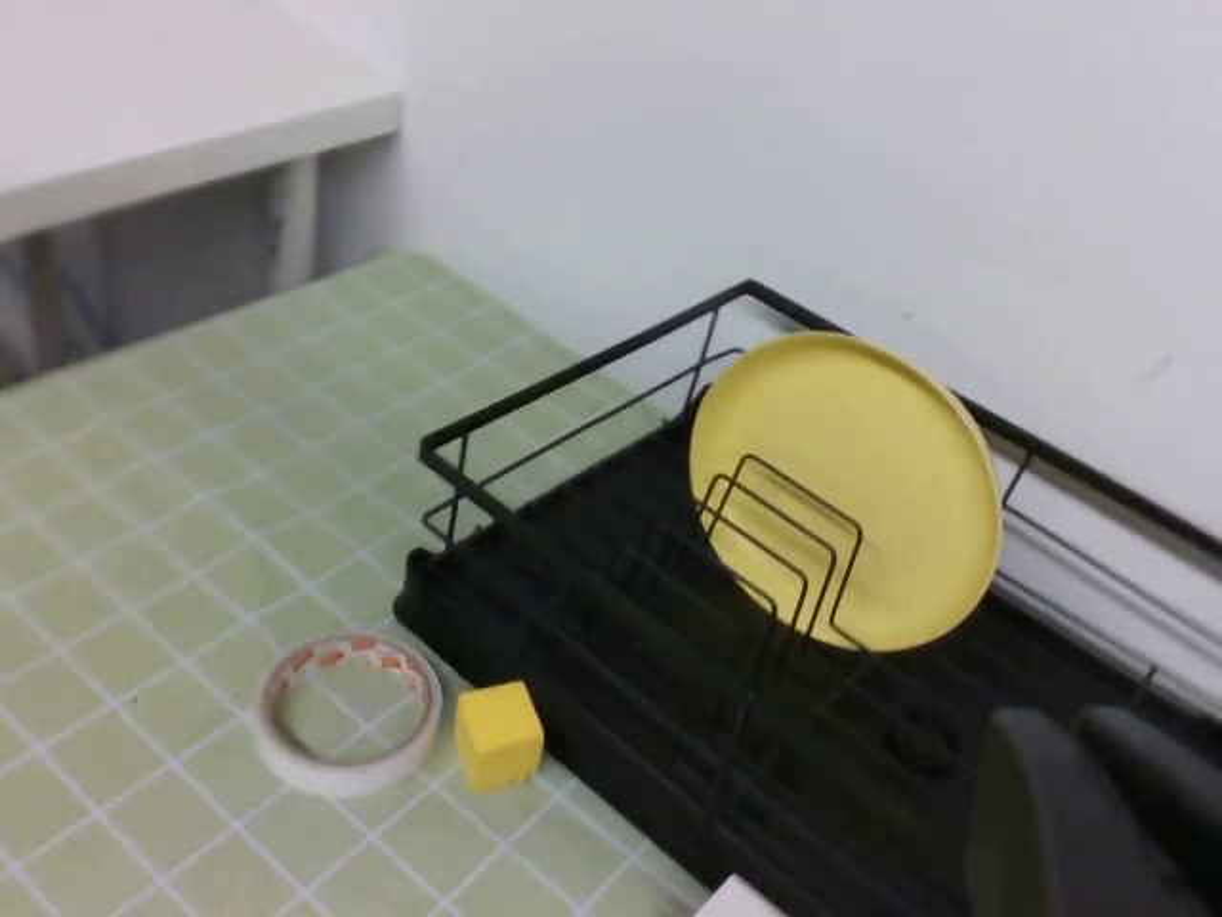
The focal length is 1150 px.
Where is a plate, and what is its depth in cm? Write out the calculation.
Pixel: (850, 486)
Edges: (712, 384), (980, 599)
Apparent span = √((980 - 712)² + (599 - 384)²) = 344 px
True span ≈ 18.5 cm
Distance = focal length · true span / apparent span = 1150 · 18.5 / 344 = 61.8 cm
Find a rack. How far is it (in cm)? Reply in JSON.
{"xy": [556, 593], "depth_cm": 64.0}
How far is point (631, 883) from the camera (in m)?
0.540
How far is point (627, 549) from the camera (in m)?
0.665
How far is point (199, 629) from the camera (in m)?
0.613
